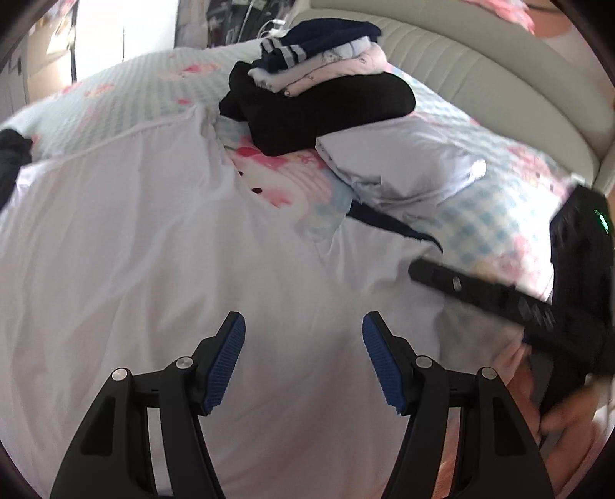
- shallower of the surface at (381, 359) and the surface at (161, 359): surface at (381, 359)
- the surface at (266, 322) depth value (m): 0.135
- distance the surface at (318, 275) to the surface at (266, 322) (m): 0.049
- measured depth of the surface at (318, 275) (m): 0.163
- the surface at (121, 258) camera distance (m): 0.144
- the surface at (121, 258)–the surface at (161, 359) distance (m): 0.089
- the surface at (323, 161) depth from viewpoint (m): 0.290
